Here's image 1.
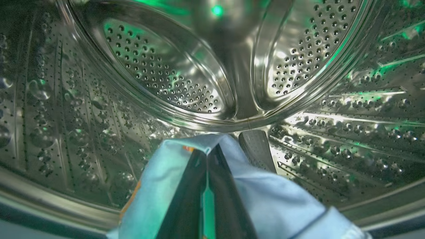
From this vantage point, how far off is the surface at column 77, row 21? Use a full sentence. Along the camera's viewing axis, the surface at column 77, row 21 is 22.0cm out.
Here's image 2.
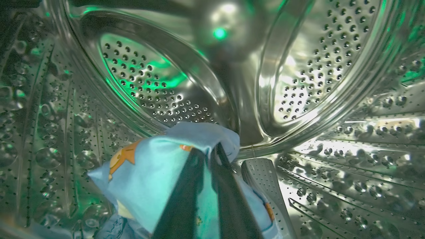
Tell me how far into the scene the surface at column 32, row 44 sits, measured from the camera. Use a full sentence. Seen from the camera, the surface at column 32, row 44 lies at a depth of 18.2cm.
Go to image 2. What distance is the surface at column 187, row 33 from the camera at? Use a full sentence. The range from the camera to the surface at column 187, row 33 is 21.6cm.
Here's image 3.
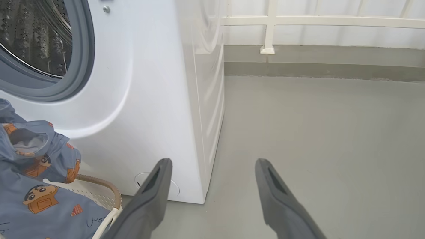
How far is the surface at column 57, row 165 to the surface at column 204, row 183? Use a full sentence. The estimated distance from the surface at column 204, row 183 to the surface at column 57, row 165 is 27.3cm.
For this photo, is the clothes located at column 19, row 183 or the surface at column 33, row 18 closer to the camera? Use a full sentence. Comparing the clothes located at column 19, row 183 with the surface at column 33, row 18, the nearer to the camera is the clothes located at column 19, row 183.
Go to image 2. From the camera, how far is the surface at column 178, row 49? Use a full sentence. The z-distance from the camera to the surface at column 178, row 49 is 23.1cm.
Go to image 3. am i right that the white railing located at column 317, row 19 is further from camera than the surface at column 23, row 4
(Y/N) Y
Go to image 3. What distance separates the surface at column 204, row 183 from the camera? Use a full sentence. The surface at column 204, row 183 is at a depth of 45.8cm.
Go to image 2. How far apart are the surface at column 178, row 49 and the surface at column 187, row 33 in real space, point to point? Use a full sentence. The real-world distance between the surface at column 178, row 49 and the surface at column 187, row 33 is approximately 2.6cm.
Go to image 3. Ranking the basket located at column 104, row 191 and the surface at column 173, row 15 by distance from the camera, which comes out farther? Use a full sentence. When the basket located at column 104, row 191 and the surface at column 173, row 15 are compared by camera distance, the farther is the basket located at column 104, row 191.
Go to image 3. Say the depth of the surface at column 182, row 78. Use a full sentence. The range from the camera to the surface at column 182, row 78 is 28.1cm.
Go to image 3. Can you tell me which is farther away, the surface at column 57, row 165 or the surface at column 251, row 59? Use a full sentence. When the surface at column 57, row 165 and the surface at column 251, row 59 are compared by camera distance, the farther is the surface at column 251, row 59.
